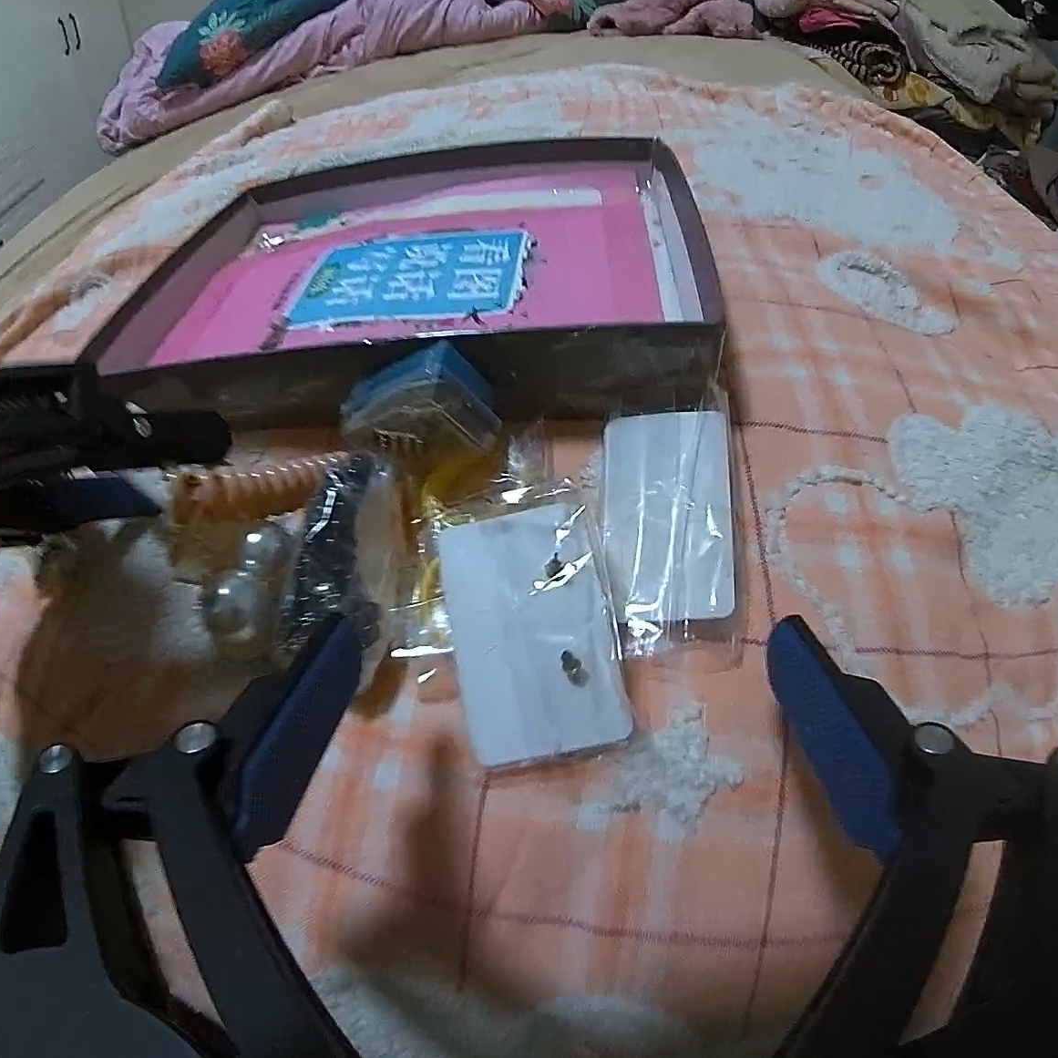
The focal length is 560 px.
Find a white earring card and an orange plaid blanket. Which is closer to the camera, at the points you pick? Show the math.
White earring card: pixel (532, 624), depth ≈ 13.5 cm
Orange plaid blanket: pixel (982, 488), depth ≈ 16.7 cm
Depths: 13.5 < 16.7
Closer: white earring card
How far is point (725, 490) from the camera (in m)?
0.159
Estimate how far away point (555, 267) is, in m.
0.266
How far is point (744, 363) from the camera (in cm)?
21.0
